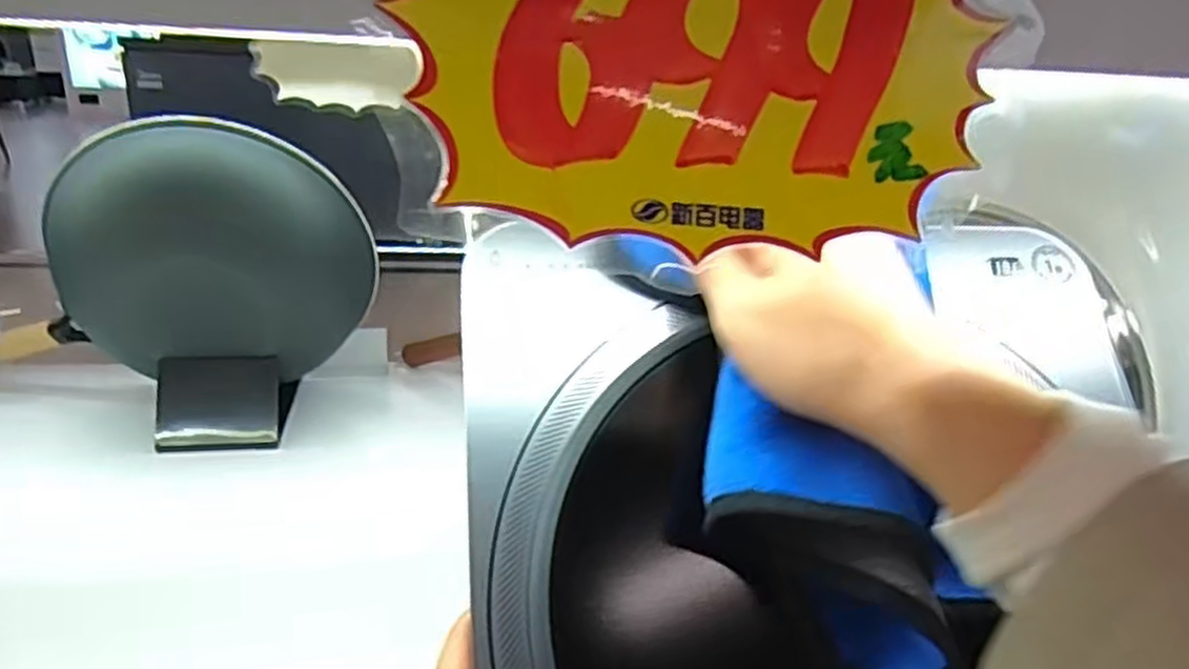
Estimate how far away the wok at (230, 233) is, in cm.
82.1
